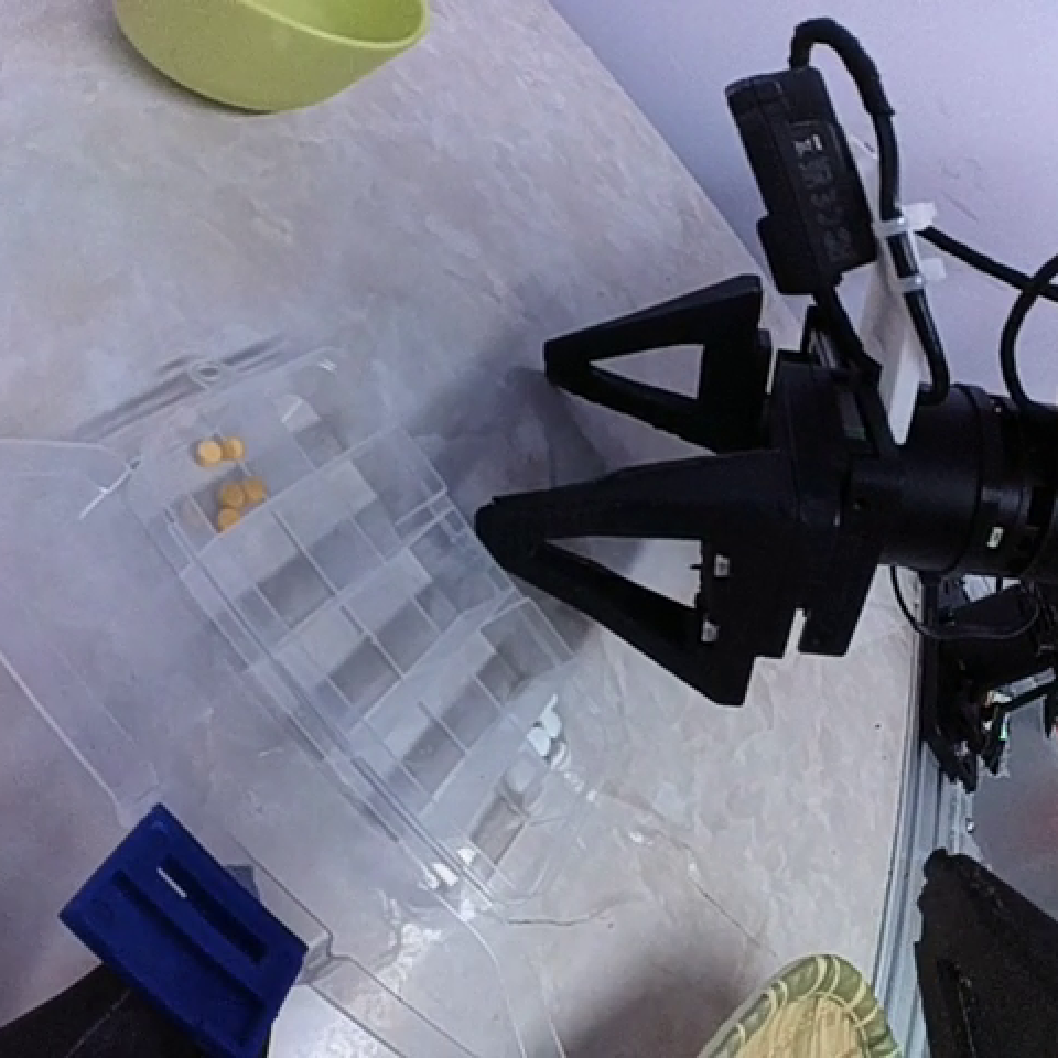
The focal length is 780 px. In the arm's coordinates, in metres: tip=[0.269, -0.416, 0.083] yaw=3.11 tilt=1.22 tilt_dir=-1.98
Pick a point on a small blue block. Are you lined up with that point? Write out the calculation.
Small blue block: pixel (162, 913)
Going straight down, the gripper lands at: (328, 935)
Error right in the image ≈ -0.054 m
Error up in the image ≈ -0.007 m (measured parallel to the ground, though from here the point appears above the landing spot)
Image right, in the arm's axes = (cos(yaw), sin(yaw)) = (cos(3.11), sin(3.11)) = (-1.000, 0.032)
Image up, in the arm's axes = (-sin(yaw), cos(yaw)) = (-0.032, -1.000)
Move = error right × image right + error up × image up = -0.054 × (-1.000, 0.032) + (-0.007) × (-0.032, -1.000) = (0.054, 0.005) m
Target = tip + move = (0.269, -0.416) + (0.054, 0.005) = (0.323, -0.411) m
Length of the move = √(0.054² + 0.005²) = 0.054 m
Lined up (within 0.02 m)? 0.054 ≥ 0.02, so no
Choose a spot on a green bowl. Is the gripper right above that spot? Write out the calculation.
Green bowl: pixel (243, 54)
Going straight down, the gripper lands at: (328, 935)
Error right in the image ≈ -0.094 m
Error up in the image ≈ 0.196 m
Image right, in the arm's axes = (cos(yaw), sin(yaw)) = (cos(3.11), sin(3.11)) = (-1.000, 0.032)
Image up, in the arm's axes = (-sin(yaw), cos(yaw)) = (-0.032, -1.000)
Move = error right × image right + error up × image up = -0.094 × (-1.000, 0.032) + 0.196 × (-0.032, -1.000) = (0.088, -0.199) m
Target = tip + move = (0.269, -0.416) + (0.088, -0.199) = (0.357, -0.615) m
Length of the move = √(0.088² + (-0.199)²) = 0.218 m
Lined up (within 0.02 m)? 0.218 ≥ 0.02, so no
